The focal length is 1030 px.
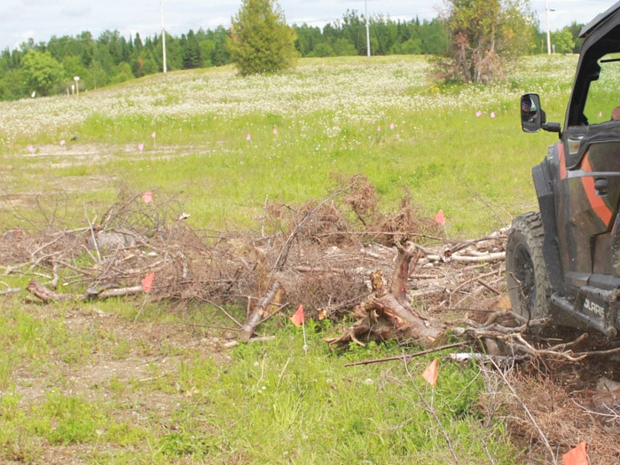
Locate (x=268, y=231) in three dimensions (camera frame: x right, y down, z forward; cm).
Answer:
(-39, -1, 1006)

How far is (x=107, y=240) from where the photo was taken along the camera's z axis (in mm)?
10431

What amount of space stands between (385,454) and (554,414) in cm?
88

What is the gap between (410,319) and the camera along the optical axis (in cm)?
694

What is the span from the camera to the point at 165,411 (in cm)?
644

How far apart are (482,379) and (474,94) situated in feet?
99.5

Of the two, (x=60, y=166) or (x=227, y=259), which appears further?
(x=60, y=166)

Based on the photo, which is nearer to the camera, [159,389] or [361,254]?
[159,389]

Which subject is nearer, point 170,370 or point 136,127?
point 170,370

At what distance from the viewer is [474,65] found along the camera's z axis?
4211cm

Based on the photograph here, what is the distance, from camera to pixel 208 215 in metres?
13.3

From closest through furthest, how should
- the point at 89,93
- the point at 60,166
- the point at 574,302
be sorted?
the point at 574,302 → the point at 60,166 → the point at 89,93

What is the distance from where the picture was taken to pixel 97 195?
52.8 ft

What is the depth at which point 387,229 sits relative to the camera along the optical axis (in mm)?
10423

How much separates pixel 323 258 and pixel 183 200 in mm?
7052

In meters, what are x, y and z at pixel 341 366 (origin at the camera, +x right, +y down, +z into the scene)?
(0.21, 0.88, 6.82)

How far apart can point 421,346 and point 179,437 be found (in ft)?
6.07

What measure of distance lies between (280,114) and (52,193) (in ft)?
45.8

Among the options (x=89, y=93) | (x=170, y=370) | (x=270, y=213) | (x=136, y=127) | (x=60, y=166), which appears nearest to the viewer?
(x=170, y=370)

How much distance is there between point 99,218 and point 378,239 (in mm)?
3723

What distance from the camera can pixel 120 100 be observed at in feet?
160

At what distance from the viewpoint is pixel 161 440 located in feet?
19.0

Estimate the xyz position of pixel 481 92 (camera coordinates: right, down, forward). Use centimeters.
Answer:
(612, -501, 3632)
